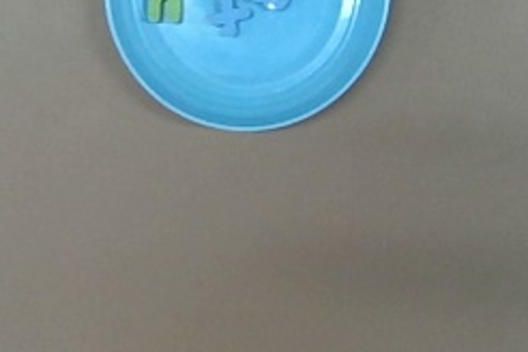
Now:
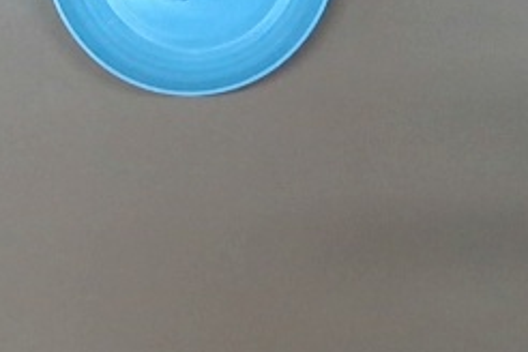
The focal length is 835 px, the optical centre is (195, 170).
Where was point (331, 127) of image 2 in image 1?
[361, 173]
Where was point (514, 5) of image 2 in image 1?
out of view
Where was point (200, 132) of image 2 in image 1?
[235, 164]
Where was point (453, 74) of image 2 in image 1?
[482, 134]
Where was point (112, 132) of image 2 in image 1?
[150, 156]
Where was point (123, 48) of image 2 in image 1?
[171, 77]
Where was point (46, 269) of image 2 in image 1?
[70, 282]
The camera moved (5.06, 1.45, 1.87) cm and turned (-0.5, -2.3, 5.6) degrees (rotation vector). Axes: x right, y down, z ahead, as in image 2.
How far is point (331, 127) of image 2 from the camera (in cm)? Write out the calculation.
Match in image 1: (361, 173)
Lens distortion: small
Corrected for the turn = (361, 173) rotated by (0.5, 2.3, -5.6) degrees = (395, 148)
Disparity in x = 395 - 331 = 64 px
Pixels from centre = 395 - 195 = 200 px
Depth = (focal length * move right - pixels from centre * move ahead) / disparity = (835 * 5.06 - 200 * 1.87) / 64 = (4225.1 - 374) / 64 = 3851.1 / 64 = 60.2 cm
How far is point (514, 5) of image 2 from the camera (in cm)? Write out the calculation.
Match in image 1: out of view, so can't triangulate
Depth ≈ 58.3 cm
